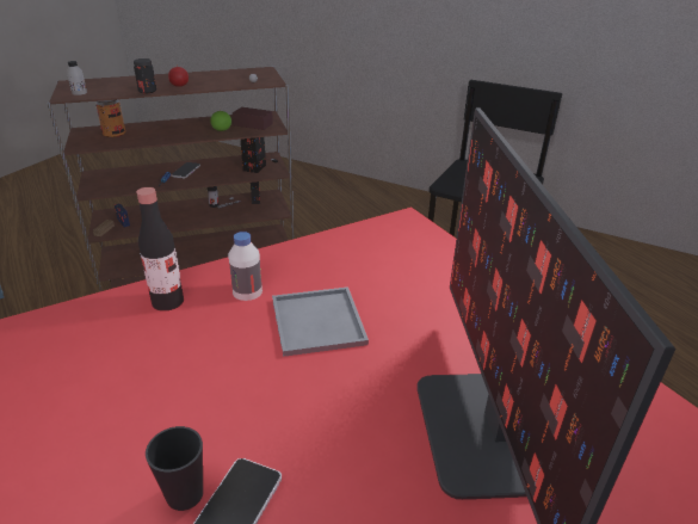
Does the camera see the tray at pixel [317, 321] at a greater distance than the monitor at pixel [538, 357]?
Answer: Yes.
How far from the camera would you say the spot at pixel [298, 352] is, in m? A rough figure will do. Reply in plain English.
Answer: Roughly 0.96 metres from the viewpoint.
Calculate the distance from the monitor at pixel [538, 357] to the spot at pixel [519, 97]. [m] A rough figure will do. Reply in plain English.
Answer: Straight line: 2.24 metres.
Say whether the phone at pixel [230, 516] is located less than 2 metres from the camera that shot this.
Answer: Yes.
